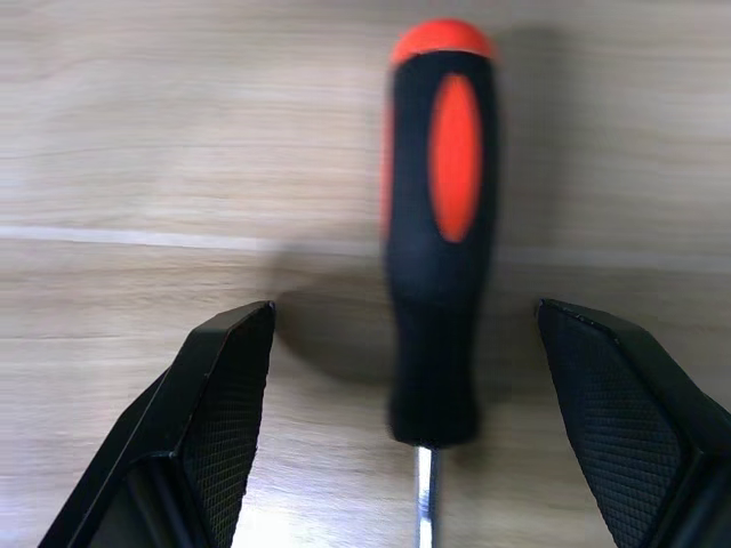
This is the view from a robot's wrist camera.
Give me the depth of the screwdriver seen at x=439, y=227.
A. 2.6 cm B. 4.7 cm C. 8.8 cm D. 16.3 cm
C
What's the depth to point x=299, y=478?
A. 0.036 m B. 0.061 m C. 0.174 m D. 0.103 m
D
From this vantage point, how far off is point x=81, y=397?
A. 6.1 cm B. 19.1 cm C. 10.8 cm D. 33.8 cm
C
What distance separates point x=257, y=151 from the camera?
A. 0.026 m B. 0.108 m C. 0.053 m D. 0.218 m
B
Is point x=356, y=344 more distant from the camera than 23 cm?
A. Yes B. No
B
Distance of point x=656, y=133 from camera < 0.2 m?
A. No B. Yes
B
